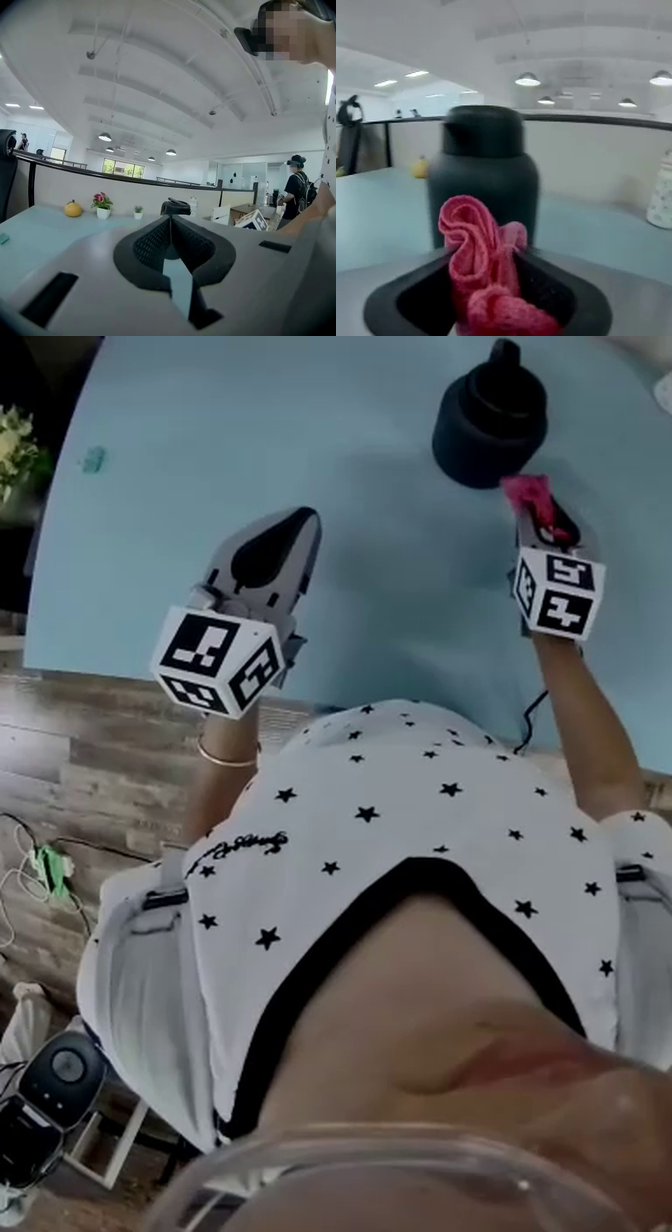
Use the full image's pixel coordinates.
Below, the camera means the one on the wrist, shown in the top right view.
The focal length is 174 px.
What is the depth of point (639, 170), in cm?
43.1
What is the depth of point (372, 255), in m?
0.228
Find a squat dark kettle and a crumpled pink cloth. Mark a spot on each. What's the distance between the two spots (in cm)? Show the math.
Squat dark kettle: at (484, 171), depth: about 15.3 cm
Crumpled pink cloth: at (488, 283), depth: about 7.6 cm
Gap across the image: about 5.0 cm
Depth gap = 15.3 - 7.6 = 7.7 cm
Straight-line distance = sqrt(gap across the image^2 + depth gap^2) = sqrt(5.0^2 + 7.7^2) = 9.2 cm
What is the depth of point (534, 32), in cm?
362.2
